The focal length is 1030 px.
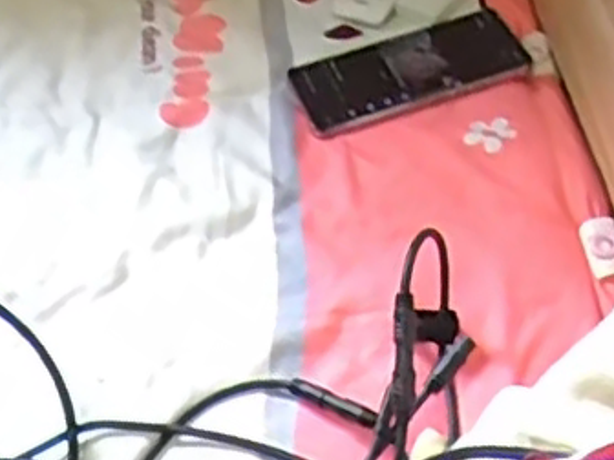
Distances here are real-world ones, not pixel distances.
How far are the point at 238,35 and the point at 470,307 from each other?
32.7 centimetres

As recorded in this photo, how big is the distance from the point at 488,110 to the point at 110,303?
0.913 ft

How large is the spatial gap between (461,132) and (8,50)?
1.196 ft

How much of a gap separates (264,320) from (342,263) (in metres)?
0.065

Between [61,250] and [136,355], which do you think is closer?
[136,355]

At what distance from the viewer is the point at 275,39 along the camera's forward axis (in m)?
0.802

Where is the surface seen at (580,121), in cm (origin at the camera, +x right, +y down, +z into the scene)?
(18.4, -7.3, 68.7)

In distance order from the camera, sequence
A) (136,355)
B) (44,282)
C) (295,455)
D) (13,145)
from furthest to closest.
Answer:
(13,145)
(44,282)
(136,355)
(295,455)

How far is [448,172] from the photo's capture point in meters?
0.666

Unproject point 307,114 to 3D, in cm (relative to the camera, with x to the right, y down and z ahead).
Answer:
(0.1, -8.1, 72.7)

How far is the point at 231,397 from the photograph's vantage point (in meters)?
0.570

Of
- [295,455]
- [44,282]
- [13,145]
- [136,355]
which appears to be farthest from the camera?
[13,145]

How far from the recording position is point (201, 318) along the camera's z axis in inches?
23.95

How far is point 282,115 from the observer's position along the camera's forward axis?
2.395 ft

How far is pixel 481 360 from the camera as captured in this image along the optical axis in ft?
1.872

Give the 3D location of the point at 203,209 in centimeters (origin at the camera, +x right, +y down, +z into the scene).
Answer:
(-6.7, -1.4, 67.4)

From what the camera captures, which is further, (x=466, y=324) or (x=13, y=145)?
(x=13, y=145)

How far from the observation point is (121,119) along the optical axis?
0.757 metres

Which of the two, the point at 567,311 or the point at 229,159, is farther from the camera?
the point at 229,159

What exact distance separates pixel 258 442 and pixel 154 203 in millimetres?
207

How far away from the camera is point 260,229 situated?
664mm

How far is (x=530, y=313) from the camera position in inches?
22.86

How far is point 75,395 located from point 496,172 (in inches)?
11.48
